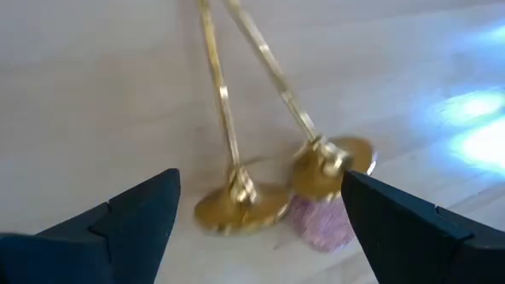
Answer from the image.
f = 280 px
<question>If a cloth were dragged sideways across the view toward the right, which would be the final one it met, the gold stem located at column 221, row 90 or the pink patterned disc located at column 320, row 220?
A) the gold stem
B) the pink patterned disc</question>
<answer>B</answer>
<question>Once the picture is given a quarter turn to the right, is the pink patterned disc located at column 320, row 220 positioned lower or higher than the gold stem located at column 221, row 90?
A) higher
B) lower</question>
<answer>B</answer>
